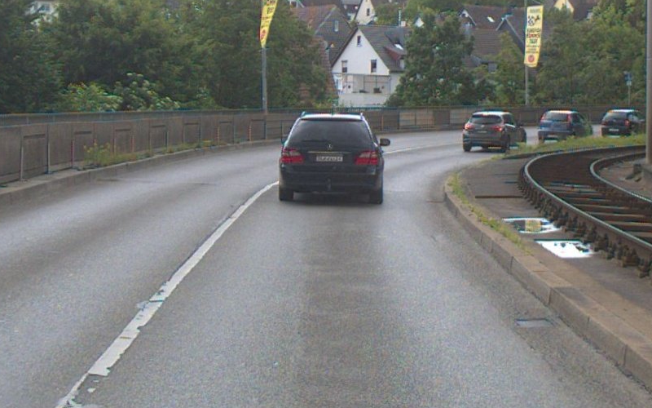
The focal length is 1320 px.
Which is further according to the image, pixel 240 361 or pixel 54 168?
pixel 54 168

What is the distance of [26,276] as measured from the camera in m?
12.2

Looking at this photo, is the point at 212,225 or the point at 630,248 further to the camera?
the point at 212,225

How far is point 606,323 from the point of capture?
9.05 m

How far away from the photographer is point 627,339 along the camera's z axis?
8398 millimetres

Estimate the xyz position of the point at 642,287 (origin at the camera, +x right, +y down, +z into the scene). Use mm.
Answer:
(2656, 662, 11065)

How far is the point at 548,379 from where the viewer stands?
7840mm

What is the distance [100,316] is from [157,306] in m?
0.61

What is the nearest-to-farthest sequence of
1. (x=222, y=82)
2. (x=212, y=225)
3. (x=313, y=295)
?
(x=313, y=295), (x=212, y=225), (x=222, y=82)

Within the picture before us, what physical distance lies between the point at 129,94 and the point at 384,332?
148 ft

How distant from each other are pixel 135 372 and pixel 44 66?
43.0 metres

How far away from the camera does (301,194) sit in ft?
72.9

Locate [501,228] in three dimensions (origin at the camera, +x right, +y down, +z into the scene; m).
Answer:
(2.11, 0.28, 15.88)

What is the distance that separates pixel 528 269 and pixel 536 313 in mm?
1969

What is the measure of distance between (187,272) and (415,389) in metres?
5.51

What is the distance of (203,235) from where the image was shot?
16466mm

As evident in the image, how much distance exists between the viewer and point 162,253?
1436 centimetres

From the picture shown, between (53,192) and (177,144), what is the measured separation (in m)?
15.8

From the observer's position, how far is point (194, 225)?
1766 cm

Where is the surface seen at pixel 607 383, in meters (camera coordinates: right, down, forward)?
(1.65, 1.00, 7.76)

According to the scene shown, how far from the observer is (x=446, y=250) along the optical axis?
15.2m

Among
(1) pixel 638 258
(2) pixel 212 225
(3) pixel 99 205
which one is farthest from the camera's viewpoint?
(3) pixel 99 205

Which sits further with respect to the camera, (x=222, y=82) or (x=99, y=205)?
(x=222, y=82)
